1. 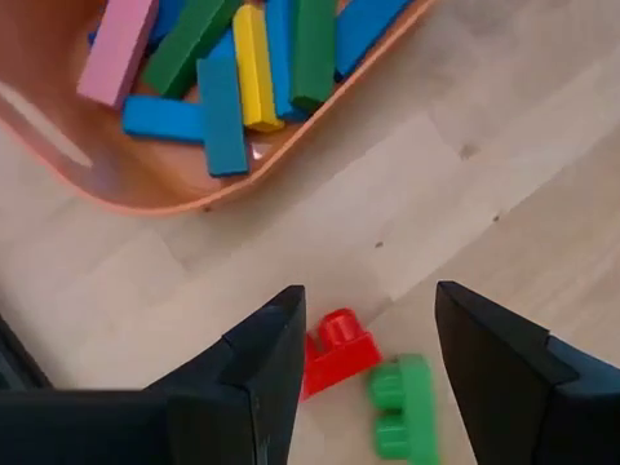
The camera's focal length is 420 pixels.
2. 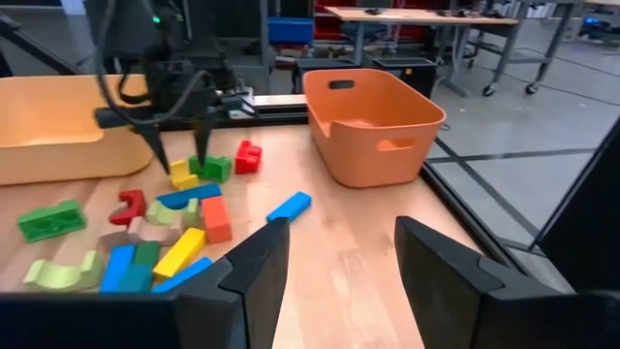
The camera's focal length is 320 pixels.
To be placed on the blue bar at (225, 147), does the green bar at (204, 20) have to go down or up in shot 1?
down

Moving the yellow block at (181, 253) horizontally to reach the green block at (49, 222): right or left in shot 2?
left

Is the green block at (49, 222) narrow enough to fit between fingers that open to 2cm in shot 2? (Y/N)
N

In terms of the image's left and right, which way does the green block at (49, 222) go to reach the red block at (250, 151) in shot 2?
right

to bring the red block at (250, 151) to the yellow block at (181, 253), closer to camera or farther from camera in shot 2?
closer

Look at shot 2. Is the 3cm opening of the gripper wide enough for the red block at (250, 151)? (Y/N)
N

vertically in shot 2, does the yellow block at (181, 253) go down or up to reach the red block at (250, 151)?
up

